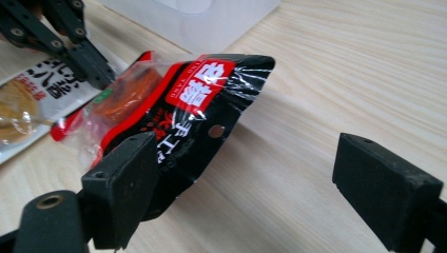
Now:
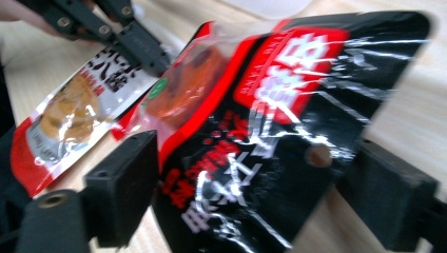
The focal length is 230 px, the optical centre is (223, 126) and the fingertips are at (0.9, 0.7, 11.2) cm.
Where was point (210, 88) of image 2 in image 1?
[147, 94]
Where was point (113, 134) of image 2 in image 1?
[51, 135]
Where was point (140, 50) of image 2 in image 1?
[88, 65]
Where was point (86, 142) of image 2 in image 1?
[20, 143]
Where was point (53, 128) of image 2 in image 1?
out of view
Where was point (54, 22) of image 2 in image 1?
[6, 30]
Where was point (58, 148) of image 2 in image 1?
out of view
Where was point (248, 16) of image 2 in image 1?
[180, 49]
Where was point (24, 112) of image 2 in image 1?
out of view
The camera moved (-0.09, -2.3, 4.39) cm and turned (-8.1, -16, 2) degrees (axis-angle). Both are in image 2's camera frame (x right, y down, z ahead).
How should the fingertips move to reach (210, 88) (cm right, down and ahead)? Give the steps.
Match in image 1: (147, 94)
Lens distortion: small
Corrected for the turn = (147, 94) rotated by (8.1, 16, -2) degrees = (211, 64)
Disparity in y = 64 - 88 = -24 px
Pixels from centre = 64 - 126 = -62 px
Depth = (focal length × move down - pixels from centre × move ahead) / disparity = (230 × (-2.3) - (-62) × 4.39) / (-24) = (-529 - (-272.18)) / (-24) = -256.82 / (-24) = 10.7 cm
Right of the camera = (x - centre x) × depth / focal length = (210 - 223) × 10.7 / 230 = -0.6 cm
Down from the camera = (y - centre y) × depth / focal length = (88 - 126) × 10.7 / 230 = -1.8 cm
Offset = (right, down, depth) - fingertips = (-0.6, -1.8, 10.7) - (0.9, 0.7, 11.2) = (-1.5, -2.5, -0.5) cm
Would closing now pinch that exact spot? no
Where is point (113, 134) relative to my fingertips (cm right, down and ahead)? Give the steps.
Match in image 1: (51, 135)
Lens distortion: small
Corrected for the turn = (51, 135) rotated by (8.1, 16, -2) degrees = (135, 107)
Disparity in y = 107 - 134 = -27 px
Pixels from centre = 107 - 126 = -19 px
Depth = (focal length × move down - pixels from centre × move ahead) / disparity = (230 × (-2.3) - (-19) × 4.39) / (-27) = (-529 - (-83.41)) / (-27) = -445.59 / (-27) = 16.5 cm
Right of the camera = (x - centre x) × depth / focal length = (113 - 223) × 16.5 / 230 = -7.9 cm
Down from the camera = (y - centre y) × depth / focal length = (134 - 126) × 16.5 / 230 = 0.6 cm
Offset = (right, down, depth) - fingertips = (-7.9, 0.6, 16.5) - (0.9, 0.7, 11.2) = (-8.8, -0.1, 5.3) cm
Would closing now pinch that exact spot? no
